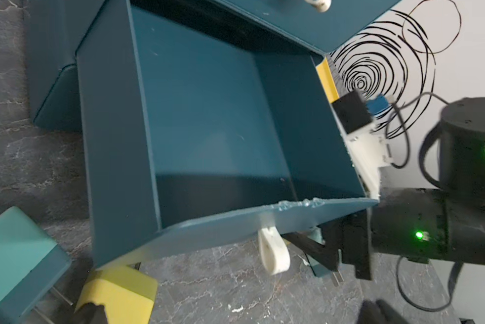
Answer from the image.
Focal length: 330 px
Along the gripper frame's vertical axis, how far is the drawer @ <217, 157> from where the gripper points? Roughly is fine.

4 cm down

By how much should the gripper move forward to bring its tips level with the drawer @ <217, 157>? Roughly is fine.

14 cm

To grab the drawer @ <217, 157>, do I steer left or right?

left

